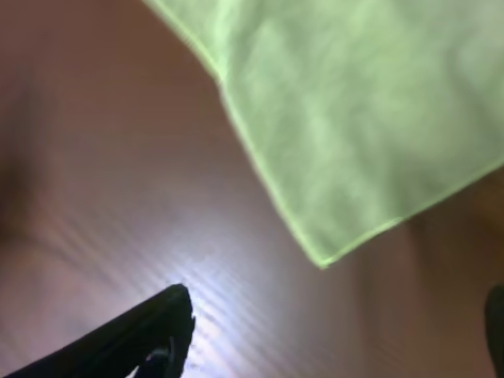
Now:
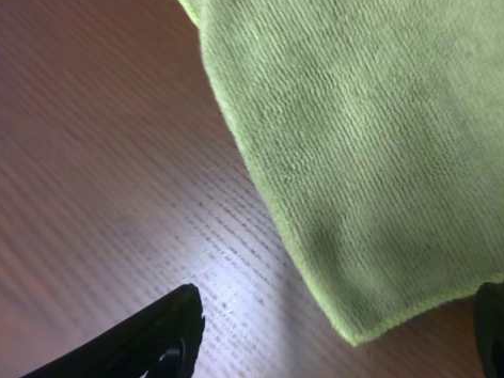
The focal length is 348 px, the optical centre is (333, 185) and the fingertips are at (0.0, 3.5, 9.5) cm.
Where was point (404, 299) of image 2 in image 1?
[351, 234]
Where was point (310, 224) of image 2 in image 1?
[292, 193]
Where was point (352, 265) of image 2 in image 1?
[317, 215]
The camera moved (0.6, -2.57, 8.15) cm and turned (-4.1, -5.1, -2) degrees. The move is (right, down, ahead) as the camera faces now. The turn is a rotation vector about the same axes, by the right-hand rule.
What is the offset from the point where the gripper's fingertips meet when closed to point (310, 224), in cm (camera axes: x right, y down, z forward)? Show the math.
Match in image 1: (292, 193)
Lens distortion: small
Without the rotation = (292, 193) rotated by (4.1, 5.1, 2) degrees = (323, 167)
Disparity in y = 167 - 224 = -57 px
Pixels from centre = 167 - 185 = -18 px
Depth = (focal length * move down - pixels from centre * move ahead) / disparity = (348 * (-2.57) - (-18) * 8.15) / (-57) = (-894.36 - (-146.7)) / (-57) = -747.66 / (-57) = 13.1 cm
Right of the camera = (x - centre x) * depth / focal length = (310 - 333) * 13.1 / 348 = -0.9 cm
Down from the camera = (y - centre y) * depth / focal length = (224 - 185) * 13.1 / 348 = 1.5 cm
Offset = (right, down, depth) - fingertips = (-0.9, 1.5, 13.1) - (0.0, 3.5, 9.5) = (-0.9, -2.0, 3.6) cm
If I closed now, would that point be between the fingertips? no
